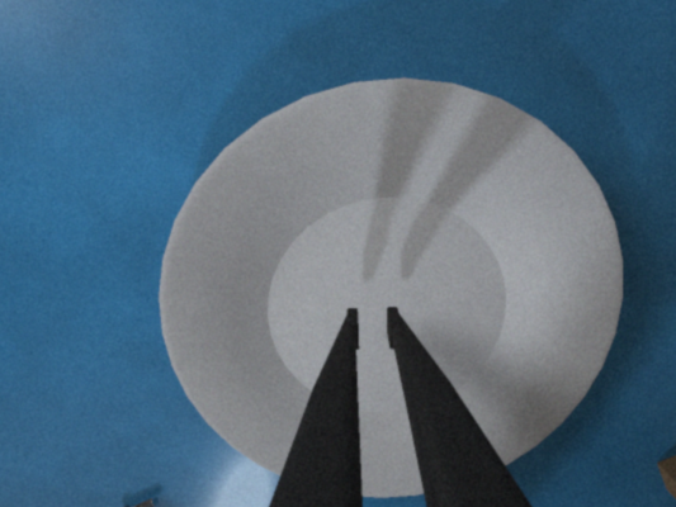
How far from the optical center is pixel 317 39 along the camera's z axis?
0.155 metres

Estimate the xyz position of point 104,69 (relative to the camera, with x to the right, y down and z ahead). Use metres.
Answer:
(-0.109, -0.086, 0.161)

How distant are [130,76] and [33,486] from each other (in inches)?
11.31

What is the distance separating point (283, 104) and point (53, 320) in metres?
0.183

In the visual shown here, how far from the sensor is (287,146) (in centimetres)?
15.2

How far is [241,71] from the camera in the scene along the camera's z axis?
0.525 ft

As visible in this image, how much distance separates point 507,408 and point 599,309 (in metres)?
0.078

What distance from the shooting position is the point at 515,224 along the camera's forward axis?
0.551ft

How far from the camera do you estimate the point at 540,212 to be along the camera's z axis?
6.35 inches

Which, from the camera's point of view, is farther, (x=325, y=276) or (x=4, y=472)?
(x=4, y=472)

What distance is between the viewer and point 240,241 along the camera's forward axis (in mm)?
172

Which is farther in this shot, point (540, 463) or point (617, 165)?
point (540, 463)

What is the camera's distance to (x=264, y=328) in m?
0.194

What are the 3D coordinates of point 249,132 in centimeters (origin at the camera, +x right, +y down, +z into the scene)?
(-3.8, -5.2, 14.7)

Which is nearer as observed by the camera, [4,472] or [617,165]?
[617,165]

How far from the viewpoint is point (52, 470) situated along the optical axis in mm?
236

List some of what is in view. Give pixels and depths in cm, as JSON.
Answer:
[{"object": "plate", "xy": [378, 236], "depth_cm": 17.7}]

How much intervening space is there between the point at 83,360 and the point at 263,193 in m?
0.161
